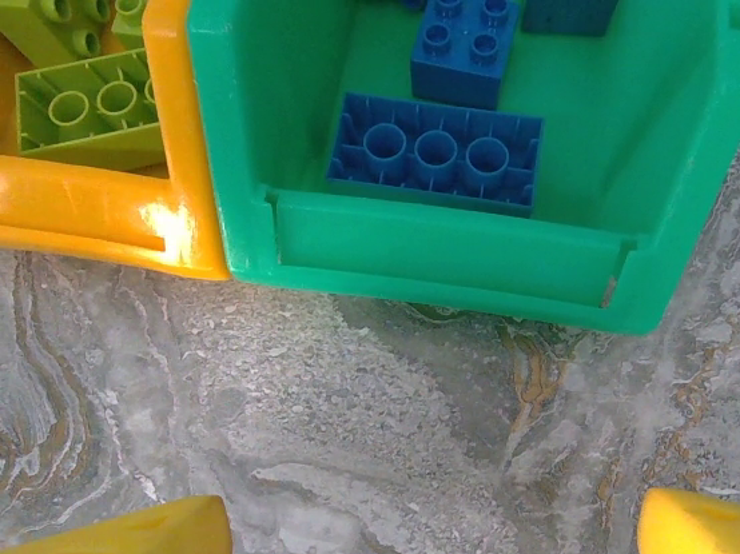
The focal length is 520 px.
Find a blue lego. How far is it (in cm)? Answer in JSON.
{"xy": [402, 150], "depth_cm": 16.0}
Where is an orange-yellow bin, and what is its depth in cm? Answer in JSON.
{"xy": [152, 220], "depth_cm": 14.1}
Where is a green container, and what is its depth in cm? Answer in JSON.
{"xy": [648, 106], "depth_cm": 14.6}
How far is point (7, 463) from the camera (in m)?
0.169
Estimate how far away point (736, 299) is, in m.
0.172
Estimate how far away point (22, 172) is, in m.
0.140
